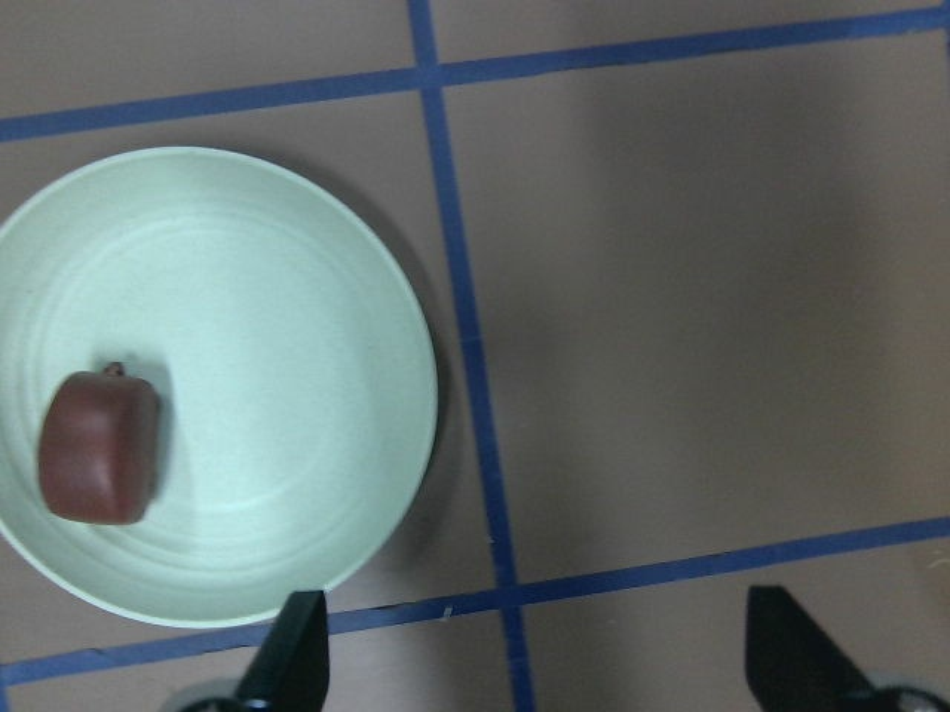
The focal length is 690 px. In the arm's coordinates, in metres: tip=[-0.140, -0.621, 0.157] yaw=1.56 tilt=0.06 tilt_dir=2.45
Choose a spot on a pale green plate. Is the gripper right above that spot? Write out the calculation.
Pale green plate: pixel (202, 267)
Spot straight below the gripper: (492, 463)
Error right in the image: about -0.128 m
Error up in the image: about 0.091 m
Image right, in the arm's axes = (cos(yaw), sin(yaw)) = (cos(1.56), sin(1.56)) = (0.011, 1.000)
Image up, in the arm's axes = (-sin(yaw), cos(yaw)) = (-1.000, 0.011)
Move = error right * image right + error up * image up = -0.128 * (0.011, 1.000) + 0.091 * (-1.000, 0.011) = (-0.092, -0.127) m
Goal = tip + move = (-0.140, -0.621) + (-0.092, -0.127) = (-0.232, -0.748) m
Length of the move = sqrt((-0.092)^2 + (-0.127)^2) = 0.157 m
Lined up (within 0.02 m)? 0.157 >= 0.02, so no
